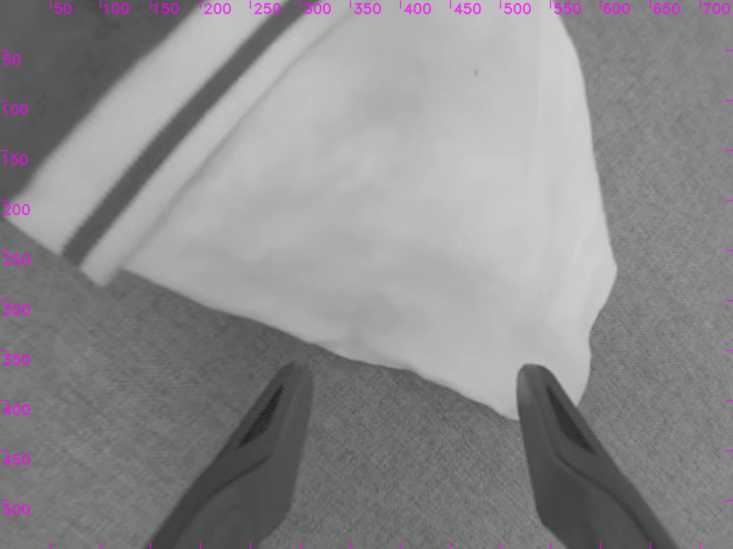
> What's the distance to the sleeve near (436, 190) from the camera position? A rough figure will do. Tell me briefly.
Maybe 0.11 metres.
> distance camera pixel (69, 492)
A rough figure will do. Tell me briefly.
0.12 metres or so.
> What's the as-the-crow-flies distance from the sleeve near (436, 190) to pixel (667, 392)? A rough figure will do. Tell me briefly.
My estimate is 0.11 metres.
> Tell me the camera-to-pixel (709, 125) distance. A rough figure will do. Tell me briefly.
0.17 metres or so.
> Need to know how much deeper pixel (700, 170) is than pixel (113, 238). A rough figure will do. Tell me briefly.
Around 0.08 metres, I think.
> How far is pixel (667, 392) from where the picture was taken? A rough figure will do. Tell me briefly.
The camera is 0.16 metres from pixel (667, 392).
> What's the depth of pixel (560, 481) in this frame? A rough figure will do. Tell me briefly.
Depth: 0.08 metres.
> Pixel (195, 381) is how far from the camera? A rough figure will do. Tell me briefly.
Close to 0.13 metres.
